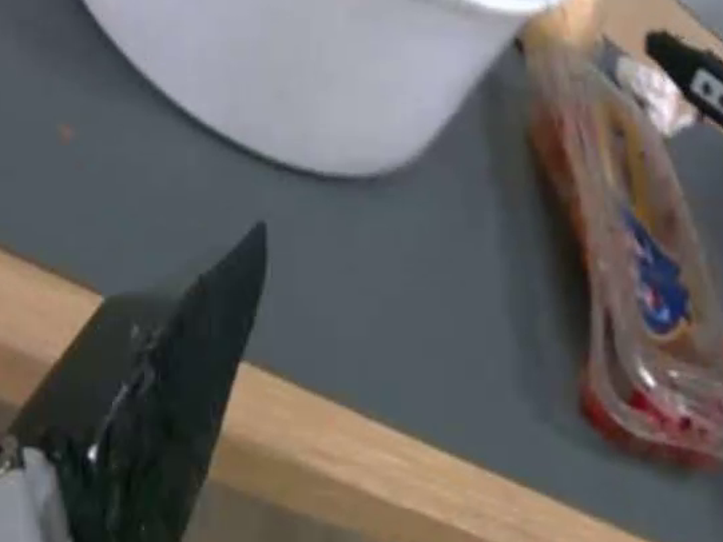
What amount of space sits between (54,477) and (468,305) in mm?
213

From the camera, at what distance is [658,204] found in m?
0.351

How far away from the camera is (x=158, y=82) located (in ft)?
0.816

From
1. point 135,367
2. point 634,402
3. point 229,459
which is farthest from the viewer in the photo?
point 634,402

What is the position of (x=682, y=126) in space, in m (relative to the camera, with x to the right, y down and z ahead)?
(0.258, -0.088, 0.493)

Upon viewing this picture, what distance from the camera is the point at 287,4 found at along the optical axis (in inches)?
8.25

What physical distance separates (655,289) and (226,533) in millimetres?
826

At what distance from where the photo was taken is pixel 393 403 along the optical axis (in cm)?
23.3

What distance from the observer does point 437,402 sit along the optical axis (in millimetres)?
242

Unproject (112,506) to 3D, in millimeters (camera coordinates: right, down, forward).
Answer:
(-29, 21, 84)

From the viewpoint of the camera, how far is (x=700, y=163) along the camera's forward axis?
50.7 cm

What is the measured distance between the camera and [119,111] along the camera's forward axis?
0.798 ft

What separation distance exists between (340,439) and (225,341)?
4.31 inches

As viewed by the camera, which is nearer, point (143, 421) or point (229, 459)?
point (143, 421)

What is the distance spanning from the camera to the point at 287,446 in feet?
0.689

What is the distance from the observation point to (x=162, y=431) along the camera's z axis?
95 mm

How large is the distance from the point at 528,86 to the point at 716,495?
22.2cm

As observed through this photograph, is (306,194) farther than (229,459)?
Yes

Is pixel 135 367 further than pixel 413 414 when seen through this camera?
No

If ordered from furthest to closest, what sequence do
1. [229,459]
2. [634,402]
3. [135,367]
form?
[634,402] > [229,459] > [135,367]

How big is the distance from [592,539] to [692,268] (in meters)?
0.146

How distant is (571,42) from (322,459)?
31.0 centimetres

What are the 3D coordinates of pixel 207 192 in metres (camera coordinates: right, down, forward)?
(-0.054, -0.021, 0.243)
